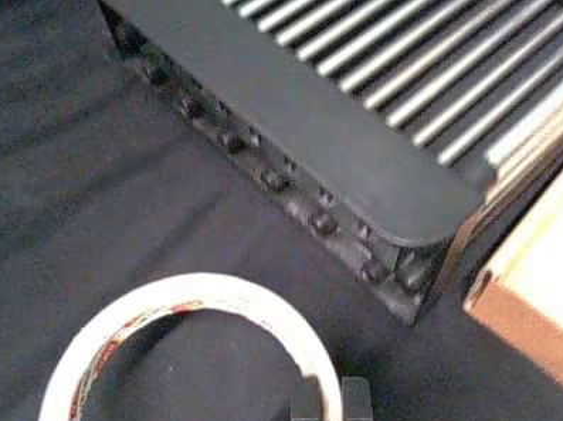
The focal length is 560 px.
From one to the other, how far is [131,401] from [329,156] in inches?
5.10

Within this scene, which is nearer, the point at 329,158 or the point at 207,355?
the point at 329,158

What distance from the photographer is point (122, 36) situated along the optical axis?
0.993 ft

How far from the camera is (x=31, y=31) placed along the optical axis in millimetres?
350

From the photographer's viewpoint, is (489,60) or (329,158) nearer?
(329,158)

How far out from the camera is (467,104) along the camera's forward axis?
0.272 meters

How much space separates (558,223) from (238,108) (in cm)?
15.7

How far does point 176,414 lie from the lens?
8.57 inches

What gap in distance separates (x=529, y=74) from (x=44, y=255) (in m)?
0.257

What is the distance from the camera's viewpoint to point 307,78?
0.186 metres

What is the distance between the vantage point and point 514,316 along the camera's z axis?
0.204 m

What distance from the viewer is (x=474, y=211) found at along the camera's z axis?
154mm

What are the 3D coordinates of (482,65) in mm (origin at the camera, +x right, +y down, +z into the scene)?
(108, -78, 295)

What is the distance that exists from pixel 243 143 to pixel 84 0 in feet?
0.559

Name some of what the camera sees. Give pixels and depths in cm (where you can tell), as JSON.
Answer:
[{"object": "white tape", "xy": [67, 410]}, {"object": "black box", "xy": [265, 115], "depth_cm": 17.9}]

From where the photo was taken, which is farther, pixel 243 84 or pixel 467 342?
pixel 467 342

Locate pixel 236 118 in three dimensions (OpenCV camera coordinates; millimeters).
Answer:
(-21, -42, 260)

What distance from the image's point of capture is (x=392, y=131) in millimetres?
171
